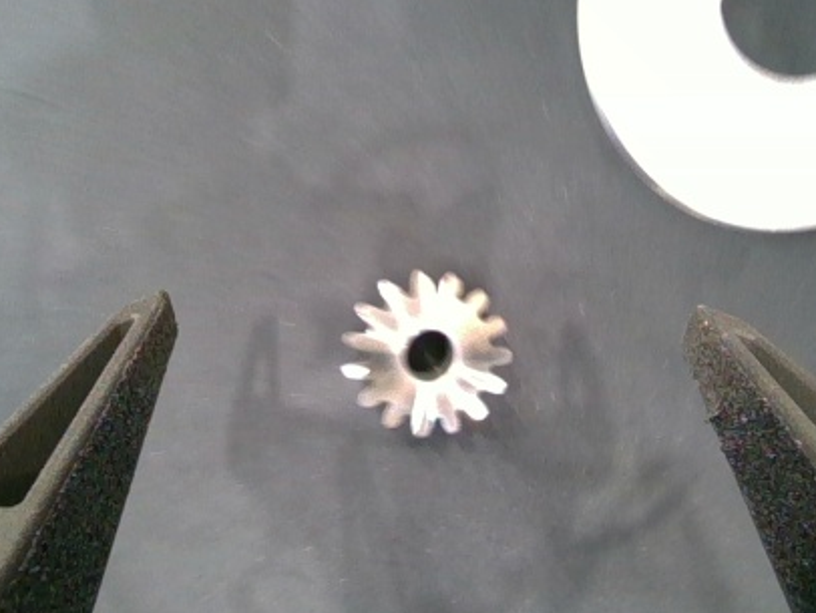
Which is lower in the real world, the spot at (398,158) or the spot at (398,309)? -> the spot at (398,158)
